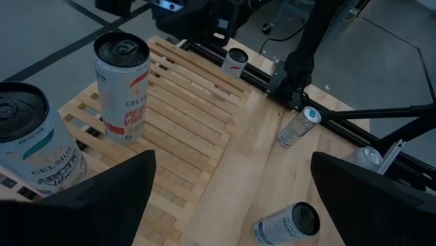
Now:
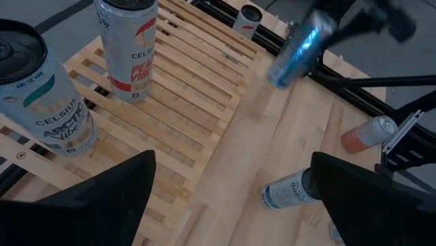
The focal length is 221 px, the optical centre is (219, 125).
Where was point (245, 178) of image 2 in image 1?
[237, 214]
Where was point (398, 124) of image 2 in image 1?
[383, 154]
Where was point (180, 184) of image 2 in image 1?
[170, 225]
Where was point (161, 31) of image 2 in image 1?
[153, 74]
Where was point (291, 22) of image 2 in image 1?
[277, 60]
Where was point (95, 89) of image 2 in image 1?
[87, 130]
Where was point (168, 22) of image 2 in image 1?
[159, 65]
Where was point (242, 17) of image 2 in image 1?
[229, 59]
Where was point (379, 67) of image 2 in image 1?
[364, 97]
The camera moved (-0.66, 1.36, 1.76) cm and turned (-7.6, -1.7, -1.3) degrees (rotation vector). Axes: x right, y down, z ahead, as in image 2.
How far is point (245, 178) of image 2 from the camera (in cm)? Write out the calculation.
Same point in image 1: (237, 214)
Lens distortion: small
With the camera's turn undone = (237, 214) rotated by (7.6, 1.7, 1.3) degrees = (241, 182)
Shift in x = 241 - 245 = -4 px, too small to triangulate
Depth ≈ 50.7 cm
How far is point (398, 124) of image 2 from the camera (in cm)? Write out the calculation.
Same point in image 1: (383, 154)
Lens distortion: small
With the camera's turn undone = (383, 154) rotated by (7.6, 1.7, 1.3) degrees = (391, 129)
Shift in x = 391 - 398 = -7 px, too small to triangulate
Depth ≈ 69.5 cm
